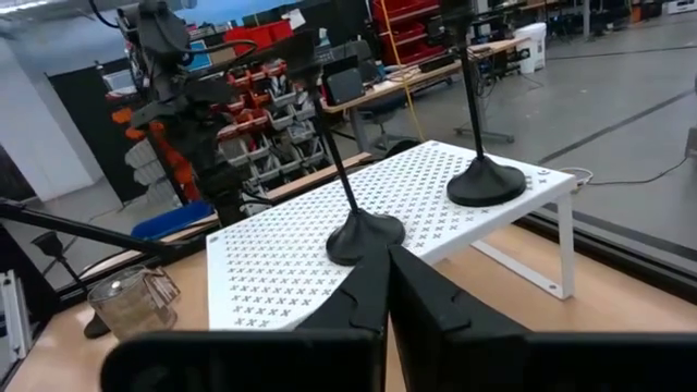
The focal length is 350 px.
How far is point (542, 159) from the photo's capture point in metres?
2.514

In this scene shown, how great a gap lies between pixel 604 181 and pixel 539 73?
323.7 centimetres

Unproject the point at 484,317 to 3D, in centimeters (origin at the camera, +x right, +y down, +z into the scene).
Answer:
(2.4, 2.1, 6.2)

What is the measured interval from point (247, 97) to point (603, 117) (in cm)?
280.4

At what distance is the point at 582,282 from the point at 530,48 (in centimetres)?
499.8

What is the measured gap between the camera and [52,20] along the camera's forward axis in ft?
12.650

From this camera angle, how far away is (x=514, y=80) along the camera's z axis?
4749 mm

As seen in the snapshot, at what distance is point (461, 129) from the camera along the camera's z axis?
3.398m

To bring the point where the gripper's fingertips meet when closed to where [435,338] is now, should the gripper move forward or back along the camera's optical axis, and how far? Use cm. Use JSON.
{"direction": "back", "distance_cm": 4.7}

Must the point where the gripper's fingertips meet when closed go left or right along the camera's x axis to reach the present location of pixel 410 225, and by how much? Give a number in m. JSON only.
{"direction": "right", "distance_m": 0.042}

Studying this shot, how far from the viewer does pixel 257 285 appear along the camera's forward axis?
11.40 inches

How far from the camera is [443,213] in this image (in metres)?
0.309

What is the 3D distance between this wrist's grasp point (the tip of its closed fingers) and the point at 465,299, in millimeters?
42

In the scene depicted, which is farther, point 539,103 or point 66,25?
point 66,25

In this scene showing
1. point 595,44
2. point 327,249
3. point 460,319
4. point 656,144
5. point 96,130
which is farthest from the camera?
point 595,44

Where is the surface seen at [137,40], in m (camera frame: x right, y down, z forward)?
(-0.319, -0.236, 0.526)

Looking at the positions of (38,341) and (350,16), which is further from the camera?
(350,16)

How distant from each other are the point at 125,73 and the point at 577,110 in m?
3.718

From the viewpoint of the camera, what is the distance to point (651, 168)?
2.027 meters

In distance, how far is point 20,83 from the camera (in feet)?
12.907

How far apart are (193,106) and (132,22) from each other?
0.491 feet

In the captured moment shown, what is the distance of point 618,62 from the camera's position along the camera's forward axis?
414.1cm

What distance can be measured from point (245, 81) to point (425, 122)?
227.4 centimetres

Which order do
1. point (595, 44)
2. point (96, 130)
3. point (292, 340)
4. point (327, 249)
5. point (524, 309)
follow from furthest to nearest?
point (595, 44)
point (96, 130)
point (524, 309)
point (327, 249)
point (292, 340)

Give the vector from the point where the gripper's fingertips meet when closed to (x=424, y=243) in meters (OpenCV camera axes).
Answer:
(0.048, 0.018, 0.169)

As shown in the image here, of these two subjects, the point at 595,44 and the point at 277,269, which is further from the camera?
the point at 595,44

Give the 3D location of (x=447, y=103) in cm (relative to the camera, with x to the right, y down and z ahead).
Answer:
(120.9, -116.6, 439.5)
